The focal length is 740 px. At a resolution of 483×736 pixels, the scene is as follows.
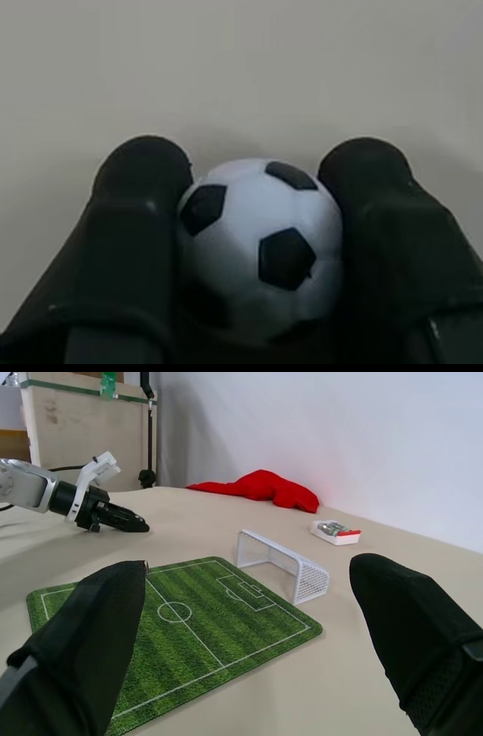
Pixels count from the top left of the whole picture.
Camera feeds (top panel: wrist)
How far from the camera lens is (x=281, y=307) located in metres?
0.08

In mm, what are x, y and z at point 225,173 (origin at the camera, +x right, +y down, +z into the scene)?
(-2, -1, 83)

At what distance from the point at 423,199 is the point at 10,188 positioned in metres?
0.06

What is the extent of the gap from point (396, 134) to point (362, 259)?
4.5 centimetres

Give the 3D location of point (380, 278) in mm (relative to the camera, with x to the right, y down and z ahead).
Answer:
(13, 9, 69)

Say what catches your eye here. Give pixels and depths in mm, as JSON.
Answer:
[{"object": "soccer ball", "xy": [260, 248], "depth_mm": 76}]

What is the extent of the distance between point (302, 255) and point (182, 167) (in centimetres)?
1.9

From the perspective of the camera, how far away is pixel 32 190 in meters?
0.10

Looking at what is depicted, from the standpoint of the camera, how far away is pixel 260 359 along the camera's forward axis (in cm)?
9.2

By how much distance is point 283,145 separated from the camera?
11.3cm

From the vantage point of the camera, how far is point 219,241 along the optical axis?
3.05 inches

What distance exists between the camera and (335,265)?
0.08m

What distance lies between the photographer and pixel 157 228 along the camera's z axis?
2.81 inches

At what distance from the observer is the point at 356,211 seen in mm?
78
